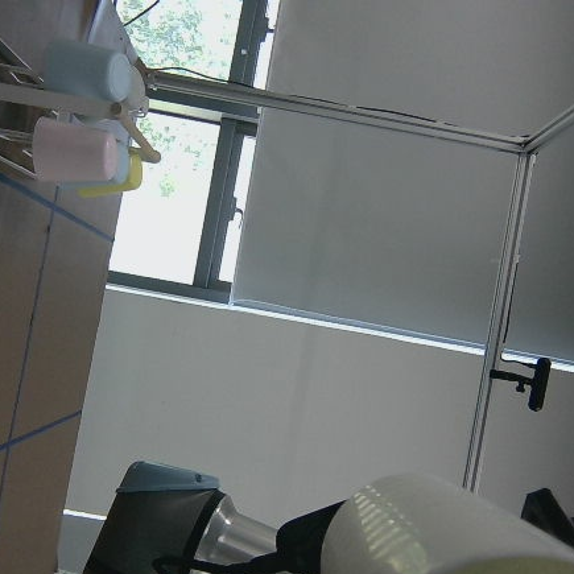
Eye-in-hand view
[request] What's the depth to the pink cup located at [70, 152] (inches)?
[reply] 28.1 inches
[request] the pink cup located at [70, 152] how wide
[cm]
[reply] 6.4 centimetres
